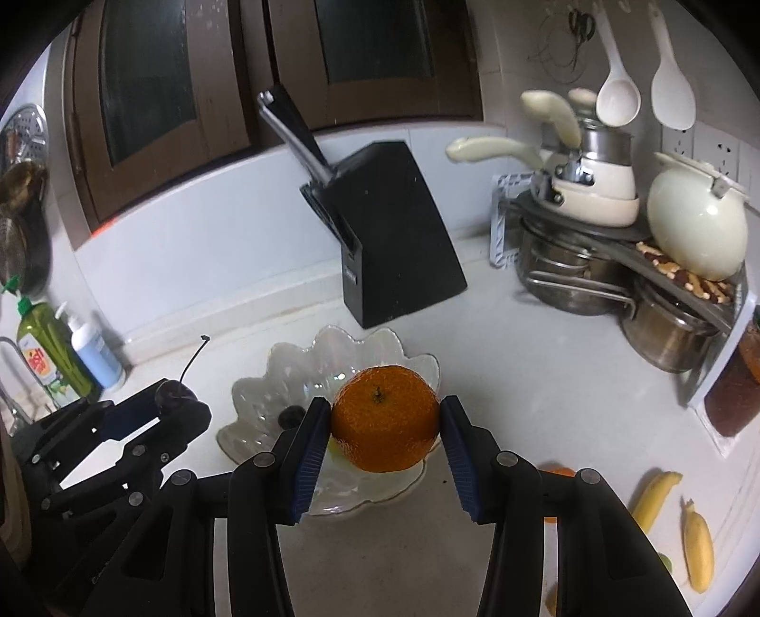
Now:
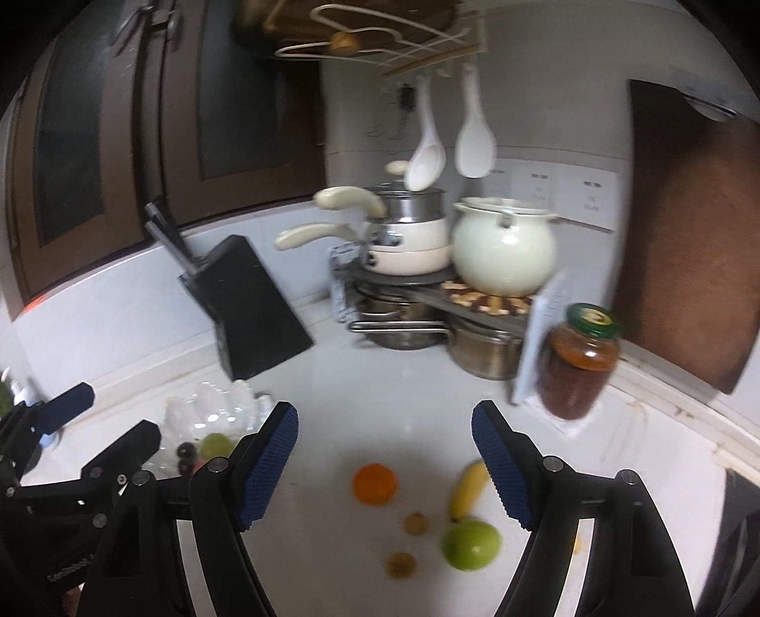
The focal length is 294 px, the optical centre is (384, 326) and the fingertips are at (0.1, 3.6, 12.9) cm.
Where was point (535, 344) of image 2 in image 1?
[735, 344]
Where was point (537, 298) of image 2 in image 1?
[745, 291]
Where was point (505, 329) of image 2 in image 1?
[704, 315]
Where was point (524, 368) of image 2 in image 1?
[714, 368]
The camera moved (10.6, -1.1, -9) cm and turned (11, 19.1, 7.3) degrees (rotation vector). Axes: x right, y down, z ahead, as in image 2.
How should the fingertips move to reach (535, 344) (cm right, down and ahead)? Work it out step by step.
In image 1: (735, 344)
Lens distortion: too large to triangulate
Depth ~ 31.3 cm
Right of the camera ~ 17.7 cm
Down from the camera ~ 2.1 cm
Offset = (right, down, depth) - fingertips = (17.7, 2.1, 31.3) - (0.1, 3.6, 12.9) = (17.6, -1.5, 18.4) cm
Is that point where the fingertips would close? no
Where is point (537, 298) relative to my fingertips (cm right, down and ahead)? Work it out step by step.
In image 1: (745, 291)
Lens distortion: too large to triangulate
Depth ~ 29.3 cm
Right of the camera ~ 17.0 cm
Down from the camera ~ -3.1 cm
Offset = (right, down, depth) - fingertips = (17.0, -3.1, 29.3) - (0.1, 3.6, 12.9) = (16.9, -6.7, 16.4) cm
Is that point where the fingertips would close? no
